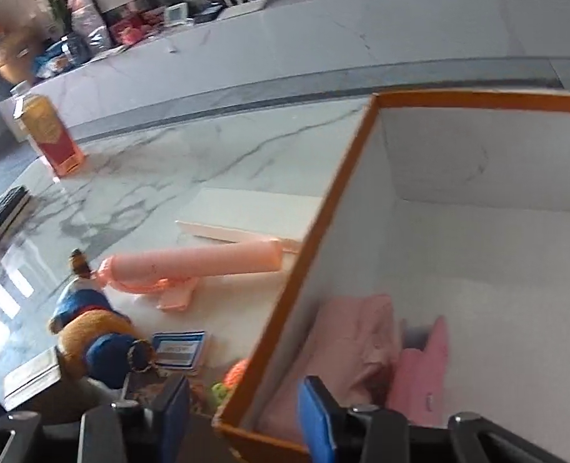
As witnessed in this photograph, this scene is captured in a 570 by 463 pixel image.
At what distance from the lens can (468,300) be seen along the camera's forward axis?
336 millimetres

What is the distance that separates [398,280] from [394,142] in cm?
11.9

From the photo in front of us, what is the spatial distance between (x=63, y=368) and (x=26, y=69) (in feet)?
8.284

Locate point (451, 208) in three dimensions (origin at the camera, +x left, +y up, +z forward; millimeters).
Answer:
(-155, 24, 419)

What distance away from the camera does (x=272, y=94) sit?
1.801 m

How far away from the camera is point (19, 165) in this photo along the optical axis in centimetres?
227.2

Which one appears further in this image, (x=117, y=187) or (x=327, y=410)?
(x=117, y=187)

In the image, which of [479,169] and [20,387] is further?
[479,169]

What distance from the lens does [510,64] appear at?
1511 mm

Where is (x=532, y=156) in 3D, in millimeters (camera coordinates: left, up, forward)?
(-212, 68, 360)

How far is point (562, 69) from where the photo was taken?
4.607ft

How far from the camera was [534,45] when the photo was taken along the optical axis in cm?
148.4

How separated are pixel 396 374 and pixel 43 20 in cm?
276.4

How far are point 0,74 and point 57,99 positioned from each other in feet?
1.374

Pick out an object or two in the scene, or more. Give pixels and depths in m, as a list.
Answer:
- orange box [503, 317]: 0.316 m

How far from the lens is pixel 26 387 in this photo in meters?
0.311

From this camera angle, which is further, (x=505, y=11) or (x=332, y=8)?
(x=332, y=8)

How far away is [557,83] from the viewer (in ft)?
4.422
